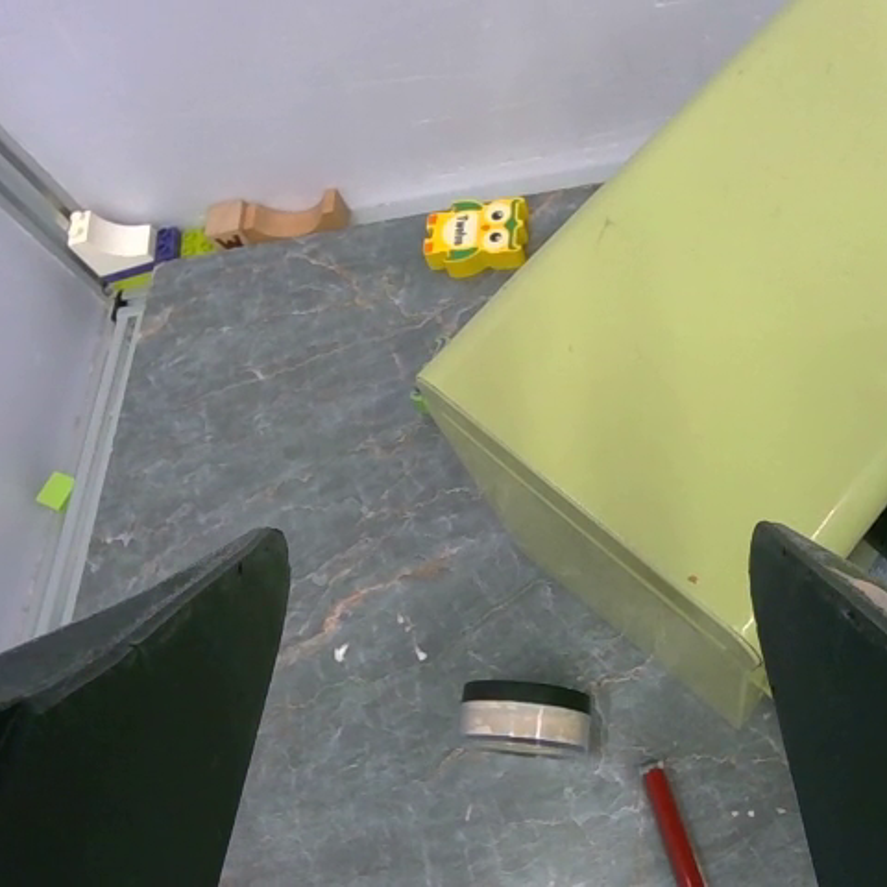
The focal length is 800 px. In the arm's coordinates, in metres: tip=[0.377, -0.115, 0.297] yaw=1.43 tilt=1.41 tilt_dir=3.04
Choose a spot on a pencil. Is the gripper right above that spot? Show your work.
Pencil: pixel (658, 786)
Going straight down, the gripper lands at: (641, 766)
Gap right in the image ≈ 0.008 m
Gap up in the image ≈ -0.011 m
Image right, in the arm's axes = (cos(yaw), sin(yaw)) = (cos(1.43), sin(1.43)) = (0.140, 0.990)
Image up, in the arm's axes = (-sin(yaw), cos(yaw)) = (-0.990, 0.140)
Move = gap right · image right + gap up · image up = 0.008 · (0.140, 0.990) + (-0.011) · (-0.990, 0.140) = (0.012, 0.006) m
Goal = tip + move = (0.377, -0.115) + (0.012, 0.006) = (0.389, -0.109) m
Distance to move = √(0.012² + 0.006²) = 0.013 m
Lined up (within 0.02 m)? 0.013 < 0.02, so yes
